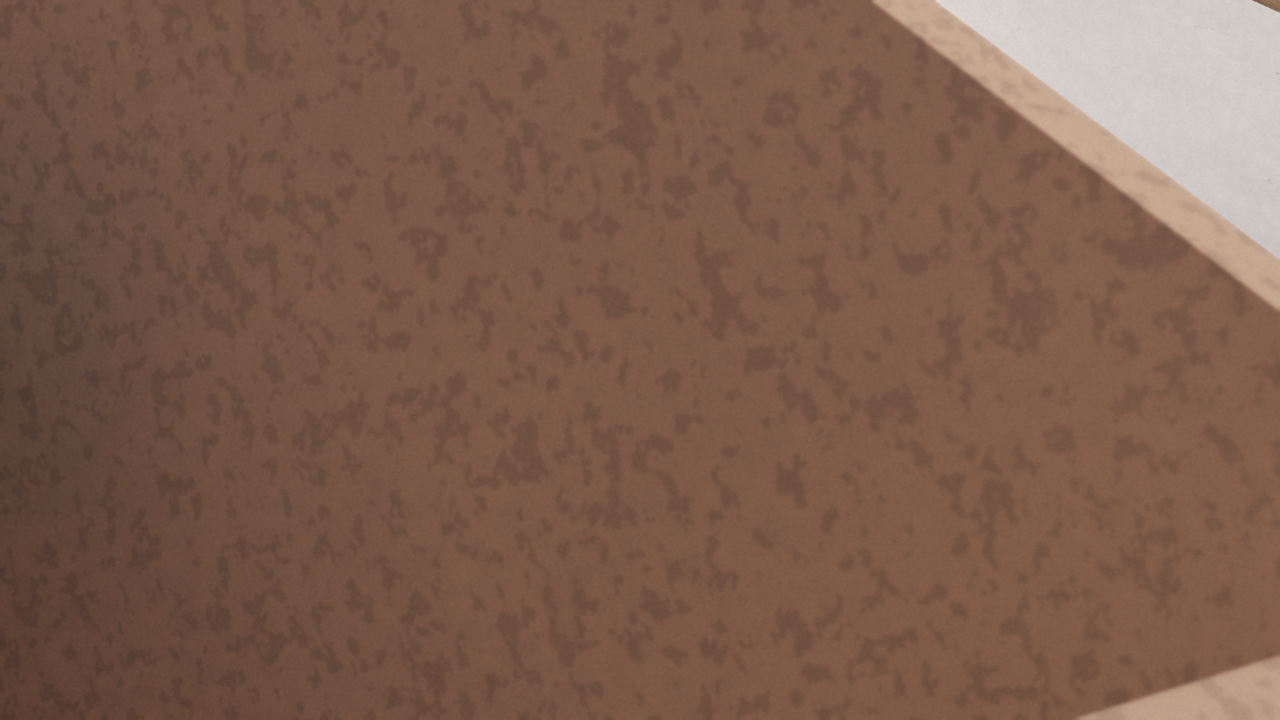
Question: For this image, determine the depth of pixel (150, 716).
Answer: 48.8 centimetres

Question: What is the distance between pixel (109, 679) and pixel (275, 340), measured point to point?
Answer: 5.5 centimetres

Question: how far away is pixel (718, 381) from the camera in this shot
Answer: 41.6 centimetres

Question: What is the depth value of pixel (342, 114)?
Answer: 45.1 centimetres

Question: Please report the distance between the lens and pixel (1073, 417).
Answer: 38.5 centimetres

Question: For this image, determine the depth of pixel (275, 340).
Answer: 46.4 centimetres

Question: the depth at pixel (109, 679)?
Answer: 49.3 centimetres

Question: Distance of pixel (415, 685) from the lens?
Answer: 45.5 centimetres

